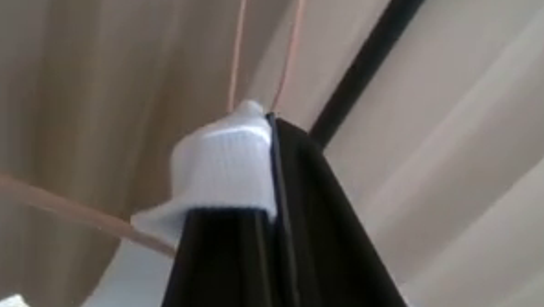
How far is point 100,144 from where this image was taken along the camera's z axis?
826mm

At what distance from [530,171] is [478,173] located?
61 mm

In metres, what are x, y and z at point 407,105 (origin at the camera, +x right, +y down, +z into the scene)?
(0.163, -0.059, 0.749)

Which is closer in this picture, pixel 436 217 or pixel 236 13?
pixel 236 13

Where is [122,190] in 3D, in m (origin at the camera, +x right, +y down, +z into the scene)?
(-0.233, 0.057, 0.904)

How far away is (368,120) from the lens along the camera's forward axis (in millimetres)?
774

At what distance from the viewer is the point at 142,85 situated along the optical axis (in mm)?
738

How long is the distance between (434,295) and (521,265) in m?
0.160

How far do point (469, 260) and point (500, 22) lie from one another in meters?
0.444

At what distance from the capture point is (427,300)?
1062 mm

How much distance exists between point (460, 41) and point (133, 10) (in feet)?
1.174

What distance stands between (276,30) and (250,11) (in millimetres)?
37

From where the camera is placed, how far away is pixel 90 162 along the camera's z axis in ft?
2.805

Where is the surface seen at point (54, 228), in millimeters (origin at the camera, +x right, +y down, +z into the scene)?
(-382, 132, 1008)

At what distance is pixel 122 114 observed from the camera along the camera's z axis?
2.560 ft

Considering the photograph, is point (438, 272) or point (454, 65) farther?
point (438, 272)

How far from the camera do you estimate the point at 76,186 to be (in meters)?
0.901

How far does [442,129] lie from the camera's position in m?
0.770

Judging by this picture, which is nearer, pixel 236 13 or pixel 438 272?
pixel 236 13

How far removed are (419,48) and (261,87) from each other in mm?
186

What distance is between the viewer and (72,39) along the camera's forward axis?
2.238 ft
